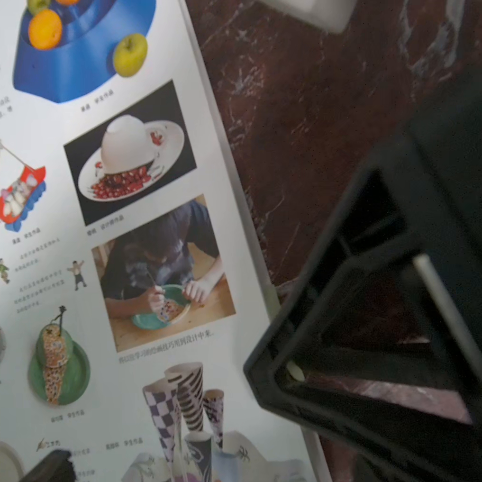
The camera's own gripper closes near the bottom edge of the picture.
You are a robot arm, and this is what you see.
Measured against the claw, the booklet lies left.
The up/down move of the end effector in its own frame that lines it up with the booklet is 19 millimeters up.
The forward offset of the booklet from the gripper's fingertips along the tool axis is 75 millimeters.
